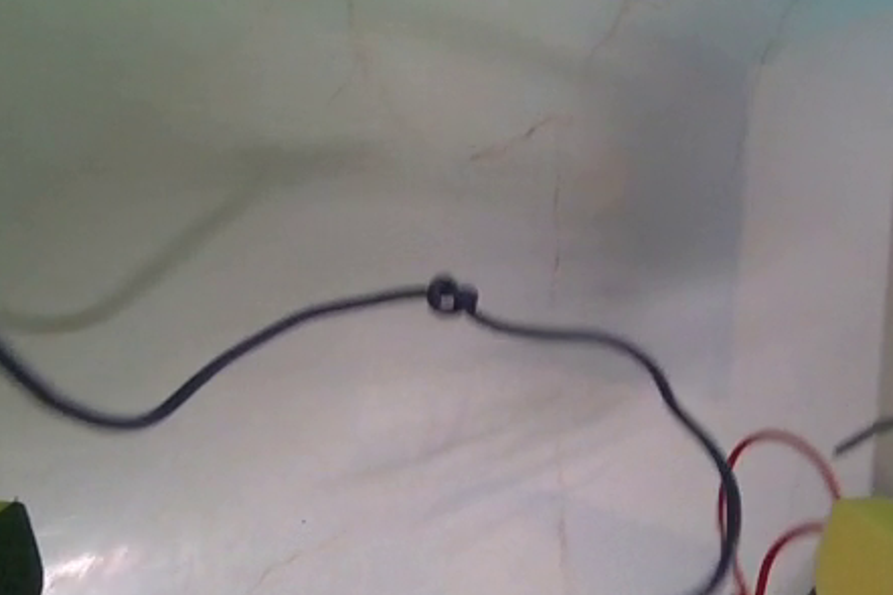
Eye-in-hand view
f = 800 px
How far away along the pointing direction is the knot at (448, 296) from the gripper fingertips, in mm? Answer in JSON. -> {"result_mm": 76}
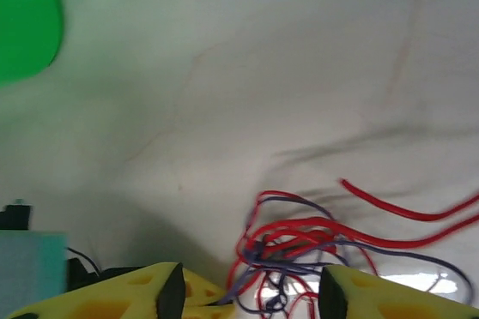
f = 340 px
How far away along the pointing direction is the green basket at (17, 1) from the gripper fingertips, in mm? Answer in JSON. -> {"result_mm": 132}
